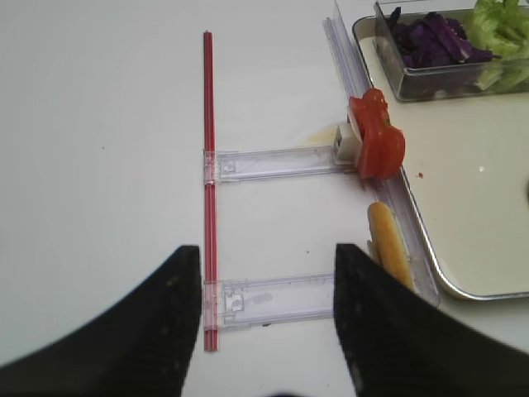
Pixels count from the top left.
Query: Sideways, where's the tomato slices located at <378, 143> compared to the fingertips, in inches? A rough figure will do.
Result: right by 4 in
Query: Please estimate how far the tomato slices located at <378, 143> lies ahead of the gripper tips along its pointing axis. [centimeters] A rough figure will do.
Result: about 24 cm
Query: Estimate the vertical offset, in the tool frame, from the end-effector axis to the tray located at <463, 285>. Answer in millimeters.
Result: down by 137 mm
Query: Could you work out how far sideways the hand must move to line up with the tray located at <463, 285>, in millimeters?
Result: right by 166 mm
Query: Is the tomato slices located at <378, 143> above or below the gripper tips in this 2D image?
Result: above
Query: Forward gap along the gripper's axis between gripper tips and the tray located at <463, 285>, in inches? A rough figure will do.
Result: about 7 in
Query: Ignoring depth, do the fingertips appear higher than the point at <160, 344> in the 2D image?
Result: yes
